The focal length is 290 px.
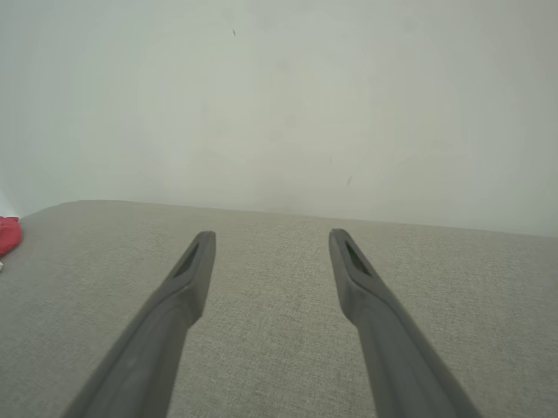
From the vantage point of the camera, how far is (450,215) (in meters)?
0.45

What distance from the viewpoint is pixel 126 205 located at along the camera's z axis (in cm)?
49.6

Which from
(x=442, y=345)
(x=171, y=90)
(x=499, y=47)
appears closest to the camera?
(x=442, y=345)

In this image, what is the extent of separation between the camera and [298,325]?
202mm

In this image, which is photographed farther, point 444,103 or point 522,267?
point 444,103

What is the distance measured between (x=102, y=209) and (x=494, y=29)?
63.2cm

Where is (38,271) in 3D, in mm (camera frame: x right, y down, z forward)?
(-266, 69, 306)

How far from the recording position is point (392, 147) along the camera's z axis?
45.3 cm

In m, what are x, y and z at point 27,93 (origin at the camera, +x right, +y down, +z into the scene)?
(-0.627, -0.289, 0.715)

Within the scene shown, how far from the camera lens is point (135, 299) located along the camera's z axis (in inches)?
9.61

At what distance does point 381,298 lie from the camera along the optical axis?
7.8cm

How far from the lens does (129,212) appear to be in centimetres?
45.9

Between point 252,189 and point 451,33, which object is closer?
point 451,33

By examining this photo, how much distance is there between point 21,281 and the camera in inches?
11.47

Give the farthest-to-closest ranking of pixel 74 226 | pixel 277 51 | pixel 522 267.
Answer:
1. pixel 277 51
2. pixel 74 226
3. pixel 522 267

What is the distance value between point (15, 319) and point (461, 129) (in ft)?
1.84

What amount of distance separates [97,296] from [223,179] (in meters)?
0.37

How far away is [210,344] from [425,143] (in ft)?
1.34

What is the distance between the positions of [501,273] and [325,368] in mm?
181

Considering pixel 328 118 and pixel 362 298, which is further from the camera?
pixel 328 118

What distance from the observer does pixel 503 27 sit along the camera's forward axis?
0.36m

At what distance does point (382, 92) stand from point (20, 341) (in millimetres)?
503

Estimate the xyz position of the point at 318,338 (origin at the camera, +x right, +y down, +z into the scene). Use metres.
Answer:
(0.027, 0.089, 0.190)
